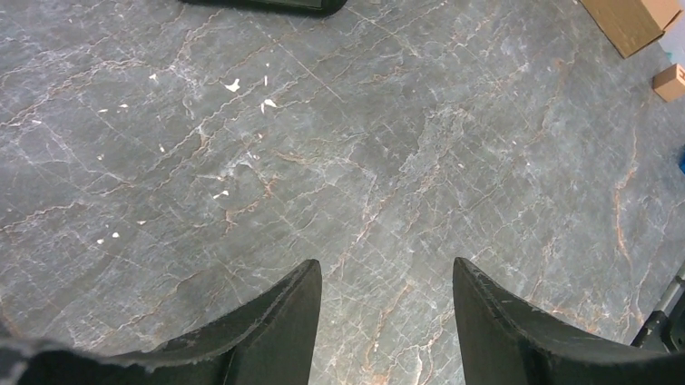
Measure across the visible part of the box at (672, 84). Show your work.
True size ≈ 4.1 cm
Edge pixels: (664, 70), (680, 96)
Size in pixels = √((680 - 664)² + (96 - 70)²) = 31 px
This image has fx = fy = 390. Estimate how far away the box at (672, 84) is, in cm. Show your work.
Distance from the camera = focal length · true size / size in pixels = 390 · 4.1 / 31 = 51.6 cm
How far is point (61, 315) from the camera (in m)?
0.189
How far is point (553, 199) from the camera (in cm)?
37.1
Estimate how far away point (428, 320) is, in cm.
27.6
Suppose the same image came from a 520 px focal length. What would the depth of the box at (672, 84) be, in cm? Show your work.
Distance from the camera = focal length · true size / size in pixels = 520 · 4.1 / 31 = 68.8 cm
